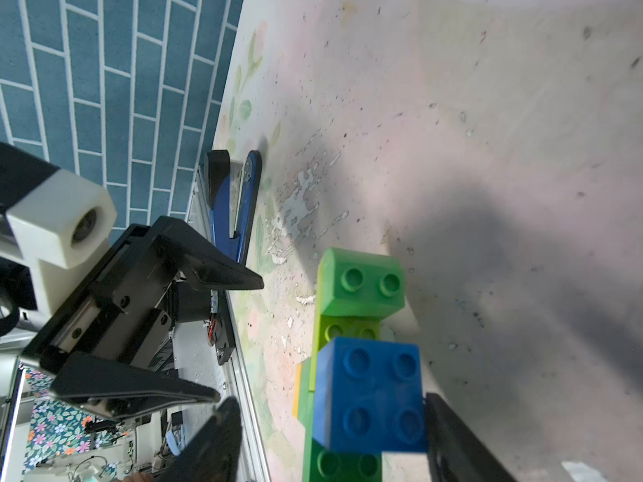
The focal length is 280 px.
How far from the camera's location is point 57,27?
0.42 meters

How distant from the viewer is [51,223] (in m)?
0.11

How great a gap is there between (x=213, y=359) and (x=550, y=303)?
50.7 cm

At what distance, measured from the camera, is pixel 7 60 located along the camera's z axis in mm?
429

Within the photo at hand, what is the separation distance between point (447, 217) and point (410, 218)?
0.02 m

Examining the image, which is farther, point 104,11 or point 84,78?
point 84,78

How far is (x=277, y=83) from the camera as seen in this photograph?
33.2 cm

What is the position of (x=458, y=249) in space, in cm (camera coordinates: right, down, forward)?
(7.2, 0.4, 14.5)

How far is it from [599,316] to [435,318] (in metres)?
0.07

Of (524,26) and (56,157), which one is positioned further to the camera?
(56,157)

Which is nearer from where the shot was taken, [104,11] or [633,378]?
[633,378]

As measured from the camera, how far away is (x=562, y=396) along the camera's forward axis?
0.11m

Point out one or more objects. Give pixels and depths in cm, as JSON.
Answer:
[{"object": "blue brick", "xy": [371, 389], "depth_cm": 8.4}]

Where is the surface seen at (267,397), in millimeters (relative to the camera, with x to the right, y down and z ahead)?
(-62, 170, 319)

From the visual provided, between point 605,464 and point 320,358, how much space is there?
0.355ft

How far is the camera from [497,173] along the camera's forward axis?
0.433 ft

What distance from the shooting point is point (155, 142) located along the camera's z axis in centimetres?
58.4

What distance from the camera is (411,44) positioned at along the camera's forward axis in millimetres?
176
